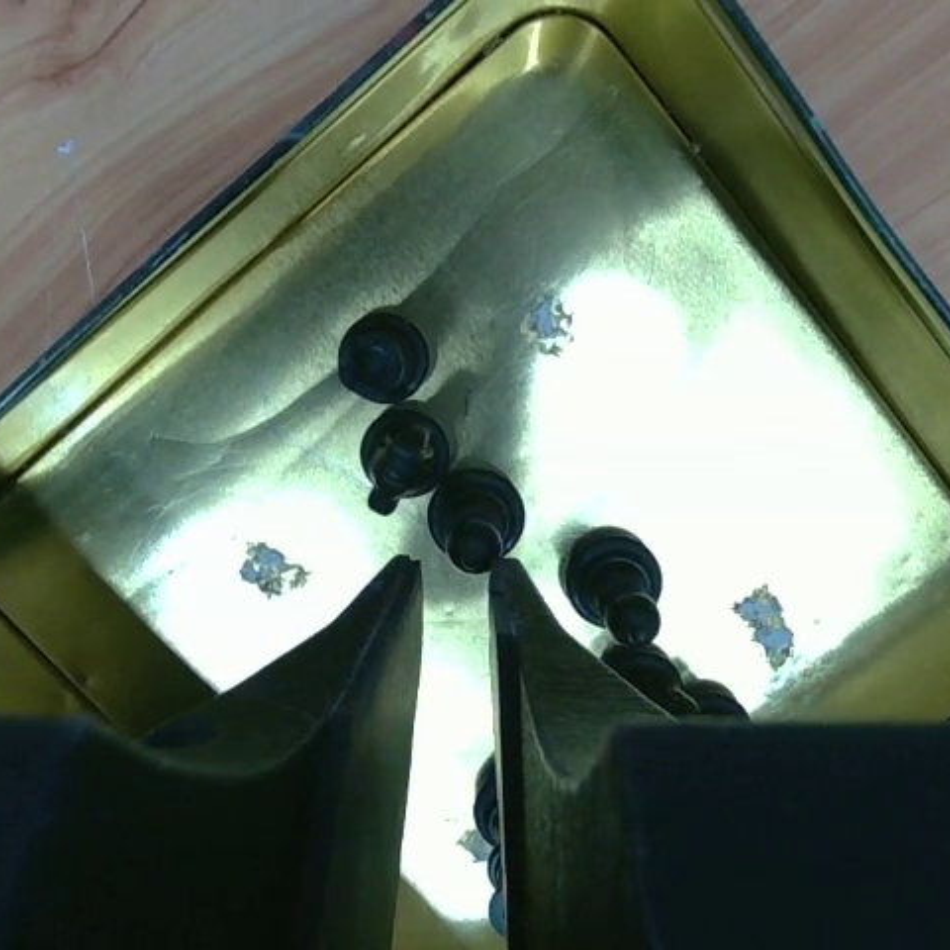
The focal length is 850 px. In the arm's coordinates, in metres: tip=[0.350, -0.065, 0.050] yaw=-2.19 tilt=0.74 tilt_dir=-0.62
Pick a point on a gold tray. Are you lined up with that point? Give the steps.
Gold tray: pixel (569, 187)
Spot straight below the gripper: (459, 557)
Gap right in the image: about 0.022 m
Gap up in the image: about 0.071 m
Image right, in the arm's axes = (cos(yaw), sin(yaw)) = (cos(-2.19), sin(-2.19)) = (-0.580, -0.814)
Image up, in the arm's axes = (-sin(yaw), cos(yaw)) = (0.814, -0.580)
Move = gap right * image right + gap up * image up = 0.022 * (-0.580, -0.814) + 0.071 * (0.814, -0.580) = (0.045, -0.059) m
Goal = tip + move = (0.350, -0.065) + (0.045, -0.059) = (0.395, -0.124) m
Distance to move = sqrt(0.045^2 + (-0.059)^2) = 0.074 m
Lined up (within 0.02 m)? 0.074 >= 0.02, so no
